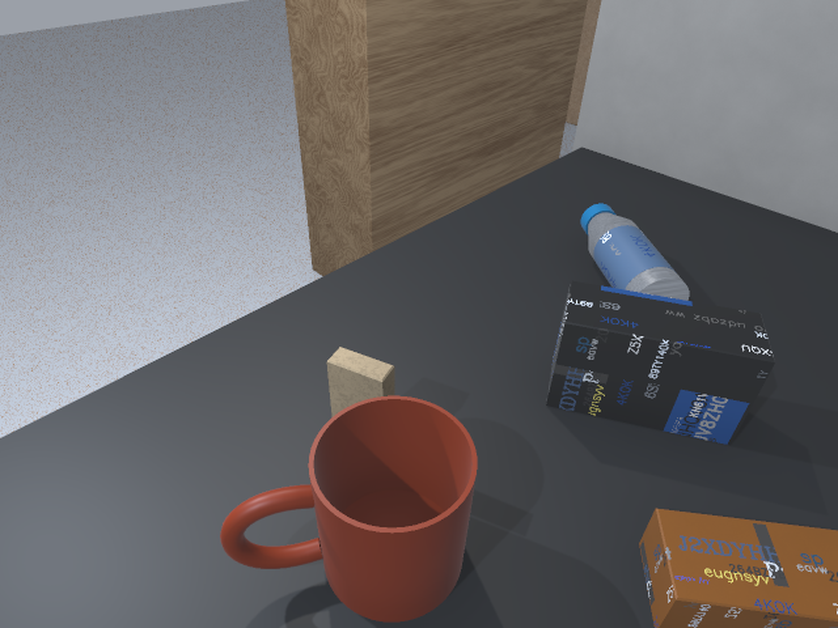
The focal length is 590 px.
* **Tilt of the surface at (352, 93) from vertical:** 0 deg
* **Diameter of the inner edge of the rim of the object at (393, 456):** 68 millimeters
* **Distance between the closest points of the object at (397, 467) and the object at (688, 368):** 104 millimeters
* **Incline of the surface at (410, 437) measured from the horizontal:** 89 deg
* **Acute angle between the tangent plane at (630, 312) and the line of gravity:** 90 deg
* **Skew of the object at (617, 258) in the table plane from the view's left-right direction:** 83 deg
